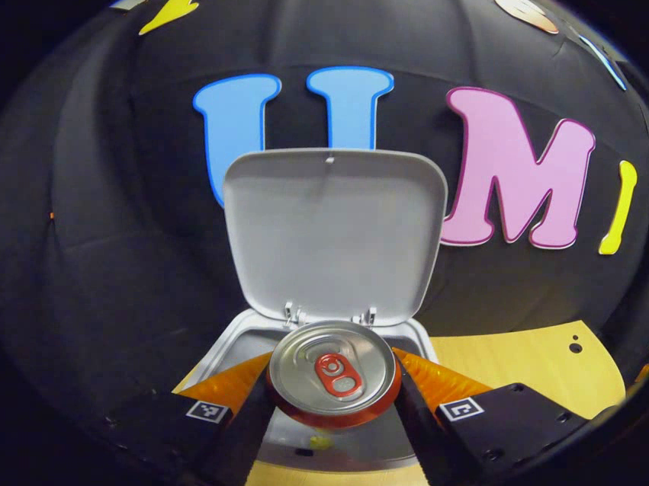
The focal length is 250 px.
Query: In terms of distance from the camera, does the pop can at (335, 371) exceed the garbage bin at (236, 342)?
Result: Nope.
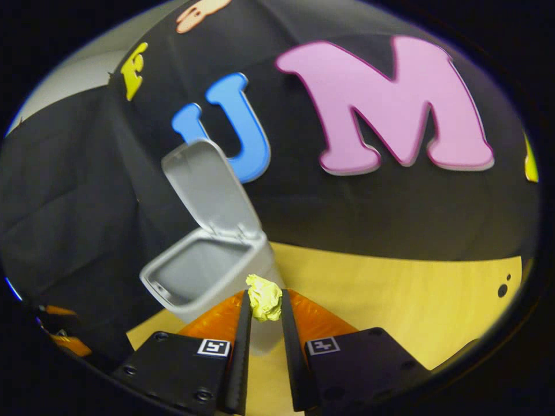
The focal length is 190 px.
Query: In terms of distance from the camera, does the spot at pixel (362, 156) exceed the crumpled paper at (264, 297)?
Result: Yep.
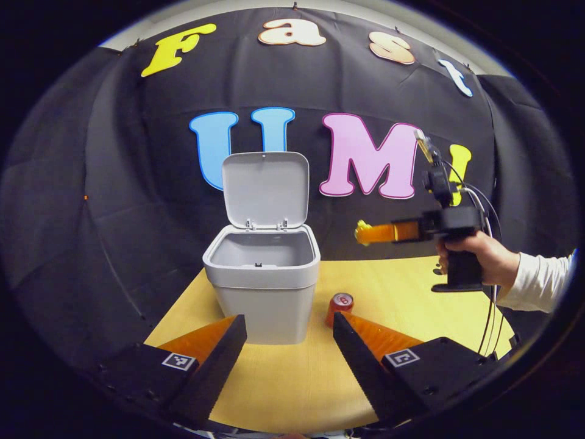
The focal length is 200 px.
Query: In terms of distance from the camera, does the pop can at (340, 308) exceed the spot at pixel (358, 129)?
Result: Nope.
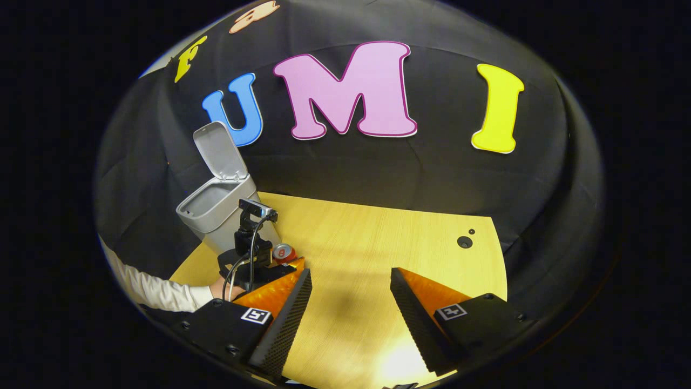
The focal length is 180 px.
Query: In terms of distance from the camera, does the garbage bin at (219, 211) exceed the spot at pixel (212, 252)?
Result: Nope.
